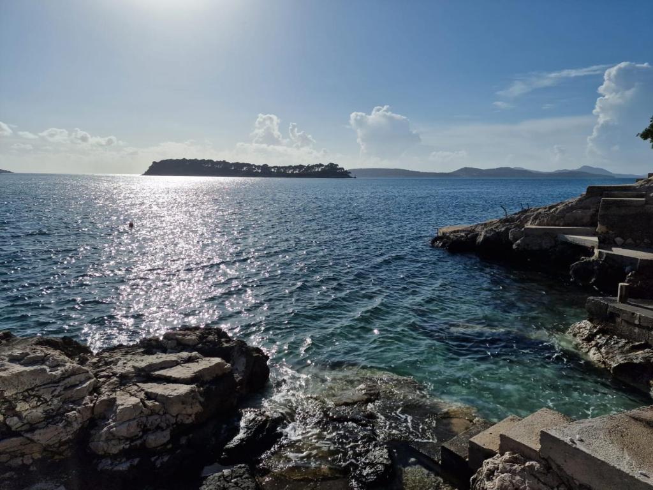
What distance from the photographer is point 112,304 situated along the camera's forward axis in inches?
771

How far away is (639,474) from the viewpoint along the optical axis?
5504 millimetres

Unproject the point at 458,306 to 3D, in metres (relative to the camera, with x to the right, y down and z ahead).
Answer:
(6.78, 3.17, 19.95)

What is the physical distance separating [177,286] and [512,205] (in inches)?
2892

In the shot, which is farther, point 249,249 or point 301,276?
point 249,249

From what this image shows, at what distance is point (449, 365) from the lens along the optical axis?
1372cm

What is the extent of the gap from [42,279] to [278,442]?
2081 cm

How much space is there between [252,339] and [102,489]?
851 cm

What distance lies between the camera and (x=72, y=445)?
26.6ft

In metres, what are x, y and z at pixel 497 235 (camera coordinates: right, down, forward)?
(13.96, -0.75, 31.59)

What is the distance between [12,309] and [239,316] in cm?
1077

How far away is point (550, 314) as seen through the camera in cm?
1855

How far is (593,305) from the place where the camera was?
15516mm

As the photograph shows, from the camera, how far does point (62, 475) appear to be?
7.72 metres

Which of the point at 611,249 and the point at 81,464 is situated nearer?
the point at 81,464

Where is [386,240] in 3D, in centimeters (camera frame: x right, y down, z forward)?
(588, -41, 3819)

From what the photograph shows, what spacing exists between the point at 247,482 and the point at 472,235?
30370 mm

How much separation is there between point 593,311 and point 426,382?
326 inches

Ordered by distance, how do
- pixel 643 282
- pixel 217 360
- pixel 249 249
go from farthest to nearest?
pixel 249 249 > pixel 643 282 > pixel 217 360

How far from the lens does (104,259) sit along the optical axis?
93.7 ft

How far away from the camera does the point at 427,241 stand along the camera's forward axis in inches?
1505

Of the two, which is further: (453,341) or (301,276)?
(301,276)

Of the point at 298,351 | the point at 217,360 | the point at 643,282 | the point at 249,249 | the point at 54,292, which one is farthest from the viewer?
the point at 249,249
